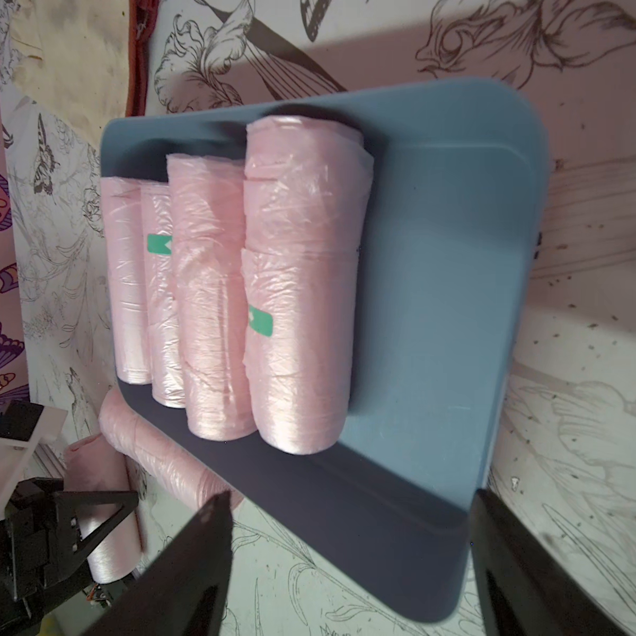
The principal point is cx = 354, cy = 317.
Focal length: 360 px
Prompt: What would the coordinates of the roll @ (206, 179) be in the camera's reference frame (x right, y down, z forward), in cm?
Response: (-6.7, -5.7, 16.3)

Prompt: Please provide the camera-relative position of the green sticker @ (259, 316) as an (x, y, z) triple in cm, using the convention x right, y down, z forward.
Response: (-4.1, 0.2, 16.0)

